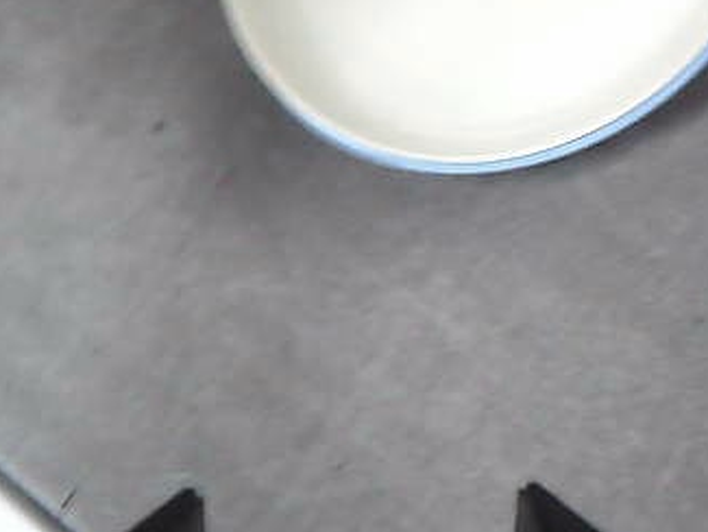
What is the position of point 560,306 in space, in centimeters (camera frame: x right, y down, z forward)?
(7.1, 1.4, 33.4)

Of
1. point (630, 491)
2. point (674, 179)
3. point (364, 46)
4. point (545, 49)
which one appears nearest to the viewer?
point (630, 491)

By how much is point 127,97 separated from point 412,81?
13.2 cm

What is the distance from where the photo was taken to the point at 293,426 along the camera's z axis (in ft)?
1.174

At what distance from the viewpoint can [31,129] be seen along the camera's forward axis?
17.26 inches

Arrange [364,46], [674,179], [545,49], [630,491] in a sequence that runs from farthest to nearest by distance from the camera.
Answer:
[364,46], [545,49], [674,179], [630,491]

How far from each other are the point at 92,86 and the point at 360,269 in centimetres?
15.8

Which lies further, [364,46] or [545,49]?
[364,46]

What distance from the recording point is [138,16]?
17.15 inches

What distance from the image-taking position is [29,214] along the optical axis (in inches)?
16.78

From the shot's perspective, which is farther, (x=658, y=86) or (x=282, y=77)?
(x=282, y=77)

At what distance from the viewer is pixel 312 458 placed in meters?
0.352

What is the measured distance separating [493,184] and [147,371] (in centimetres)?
15.3

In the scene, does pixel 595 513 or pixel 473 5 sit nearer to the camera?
pixel 595 513

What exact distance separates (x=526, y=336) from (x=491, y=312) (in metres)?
0.015

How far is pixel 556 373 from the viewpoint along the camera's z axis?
0.329 metres

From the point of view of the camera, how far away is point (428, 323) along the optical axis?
35.0 cm

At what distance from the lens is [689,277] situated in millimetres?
322

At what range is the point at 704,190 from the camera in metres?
0.327

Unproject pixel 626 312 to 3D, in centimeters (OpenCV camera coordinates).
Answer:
(9.0, 1.6, 32.6)

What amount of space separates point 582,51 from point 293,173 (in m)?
0.118

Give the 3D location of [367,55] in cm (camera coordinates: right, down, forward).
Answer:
(0.5, -8.1, 37.8)

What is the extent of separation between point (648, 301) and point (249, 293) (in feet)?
0.486
